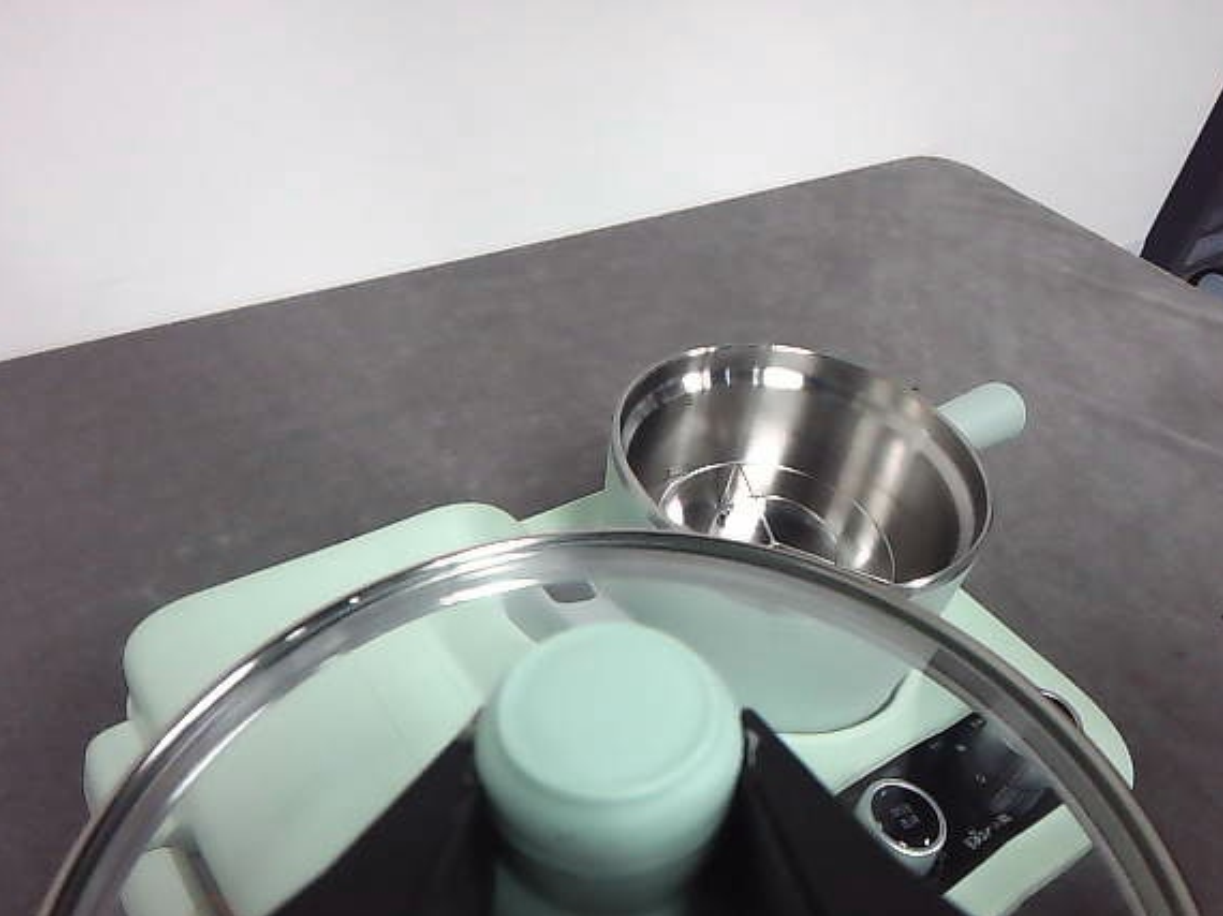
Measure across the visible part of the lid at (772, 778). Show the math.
Actual size ≈ 14.9 cm
Endpoints: (127, 778), (1121, 778)
Size in the image = 1121 - 127 = 994 px
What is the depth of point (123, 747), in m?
0.334
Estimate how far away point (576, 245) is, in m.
0.795
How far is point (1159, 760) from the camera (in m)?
0.489
